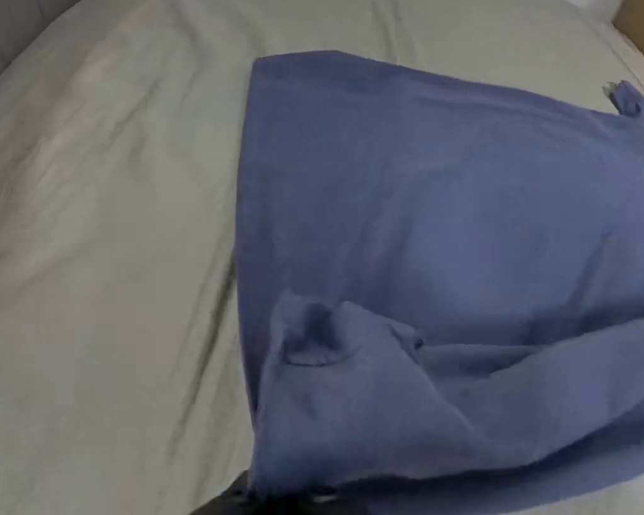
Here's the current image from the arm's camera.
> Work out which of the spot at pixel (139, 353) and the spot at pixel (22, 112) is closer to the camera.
the spot at pixel (139, 353)
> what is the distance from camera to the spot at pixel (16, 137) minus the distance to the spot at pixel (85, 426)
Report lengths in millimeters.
124 mm
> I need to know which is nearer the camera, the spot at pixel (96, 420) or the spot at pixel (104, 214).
the spot at pixel (96, 420)
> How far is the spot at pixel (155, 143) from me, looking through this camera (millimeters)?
254 mm
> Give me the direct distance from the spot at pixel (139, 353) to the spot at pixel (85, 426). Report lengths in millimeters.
51 mm
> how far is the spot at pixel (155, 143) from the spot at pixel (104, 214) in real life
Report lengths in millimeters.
72 mm
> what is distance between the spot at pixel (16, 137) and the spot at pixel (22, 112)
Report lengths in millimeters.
56 mm
